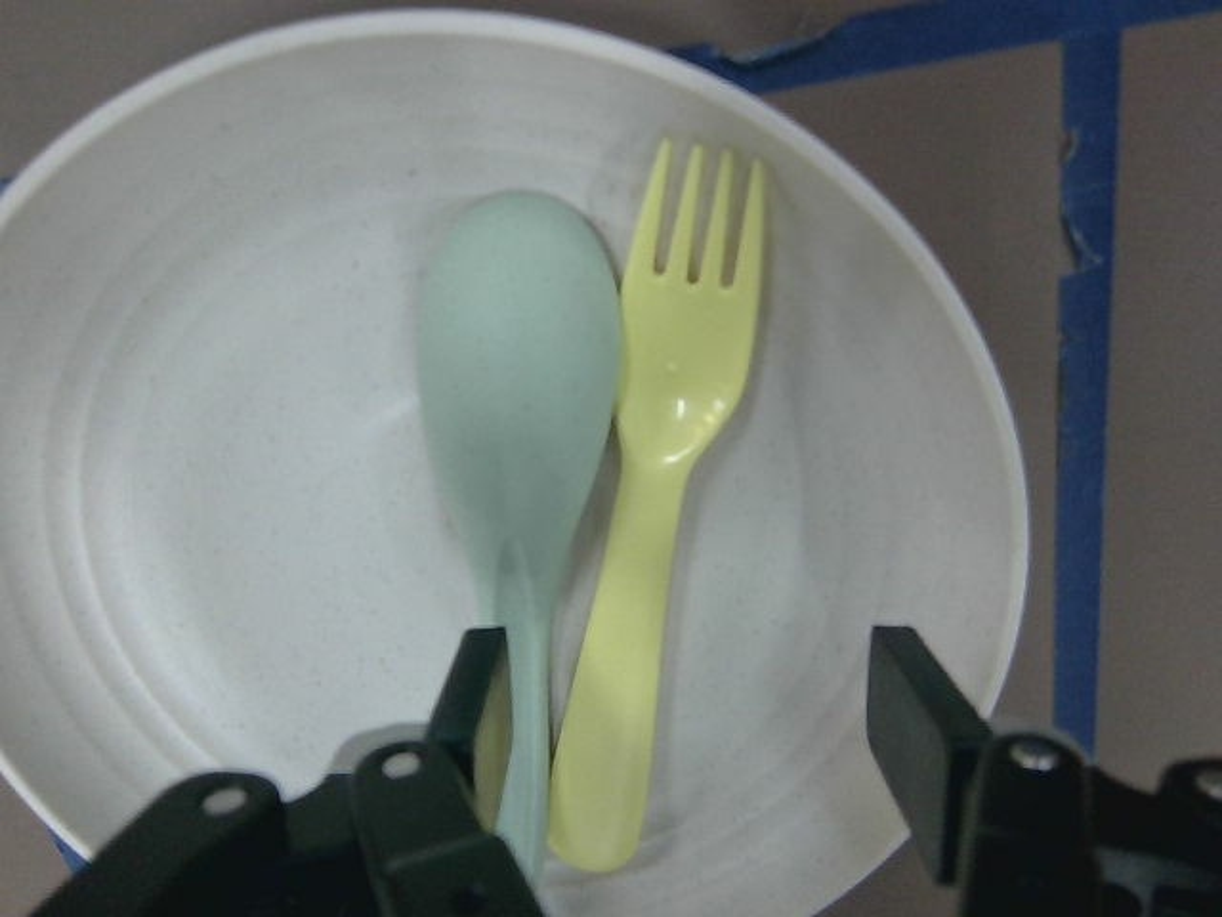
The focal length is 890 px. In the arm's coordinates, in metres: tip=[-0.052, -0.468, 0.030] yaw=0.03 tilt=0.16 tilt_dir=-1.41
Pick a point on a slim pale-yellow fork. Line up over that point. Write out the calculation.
Slim pale-yellow fork: pixel (690, 316)
Where the gripper would land: (679, 579)
Error right in the image ≈ 0.002 m
Error up in the image ≈ 0.060 m
Image right, in the arm's axes = (cos(yaw), sin(yaw)) = (cos(0.03), sin(0.03)) = (1.000, 0.030)
Image up, in the arm's axes = (-sin(yaw), cos(yaw)) = (-0.030, 1.000)
Move = error right × image right + error up × image up = 0.002 × (1.000, 0.030) + 0.060 × (-0.030, 1.000) = (0.000, 0.060) m
New position = tip + move = (-0.052, -0.468) + (0.000, 0.060) = (-0.052, -0.408) m
Distance to move = √(0.000² + 0.060²) = 0.060 m
Lined up before the move (within 0.02 m)? 0.060 ≥ 0.02, so no
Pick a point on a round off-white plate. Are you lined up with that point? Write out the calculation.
Round off-white plate: pixel (235, 583)
Where the gripper would land: (679, 579)
Error right in the image ≈ -0.092 m
Error up in the image ≈ 0.005 m
Image right, in the arm's axes = (cos(yaw), sin(yaw)) = (cos(0.03), sin(0.03)) = (1.000, 0.030)
Image up, in the arm's axes = (-sin(yaw), cos(yaw)) = (-0.030, 1.000)
Move = error right × image right + error up × image up = -0.092 × (1.000, 0.030) + 0.005 × (-0.030, 1.000) = (-0.092, 0.002) m
New position = tip + move = (-0.052, -0.468) + (-0.092, 0.002) = (-0.144, -0.466) m
Distance to move = √((-0.092)² + 0.002²) = 0.092 m
Lined up (within 0.02 m)? 0.092 ≥ 0.02, so no
